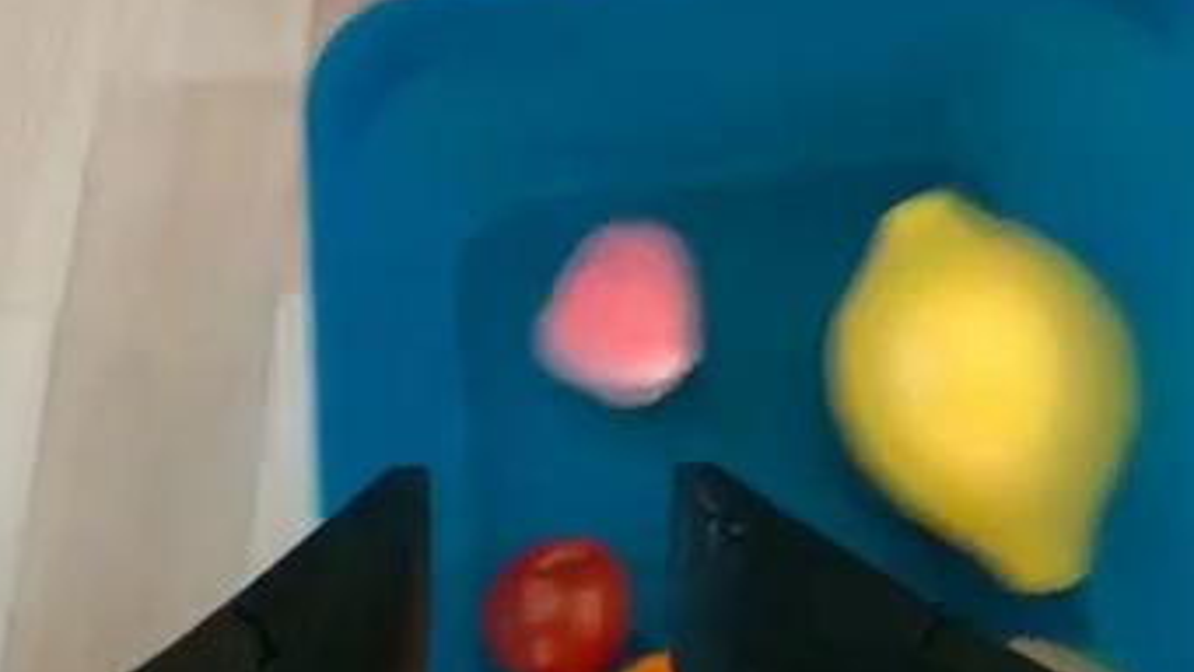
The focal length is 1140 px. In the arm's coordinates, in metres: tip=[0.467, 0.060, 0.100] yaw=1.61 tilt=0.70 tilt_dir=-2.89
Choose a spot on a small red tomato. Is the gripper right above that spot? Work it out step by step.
Small red tomato: at (554, 607)
Where the gripper would land: (604, 596)
Offset right in the picture: about -0.008 m
Offset up in the picture: about -0.002 m
Picture right, in the arm's axes = (cos(yaw), sin(yaw)) = (cos(1.61), sin(1.61)) = (-0.039, 0.999)
Picture up, in the arm's axes = (-sin(yaw), cos(yaw)) = (-0.999, -0.039)
Move = offset right * picture right + offset up * picture up = -0.008 * (-0.039, 0.999) + (-0.002) * (-0.999, -0.039) = (0.002, -0.008) m
Goal = tip + move = (0.467, 0.060) + (0.002, -0.008) = (0.469, 0.052) m
Length of the move = sqrt(0.002^2 + (-0.008)^2) = 0.008 m
Lined up (within 0.02 m)? 0.008 < 0.02, so yes
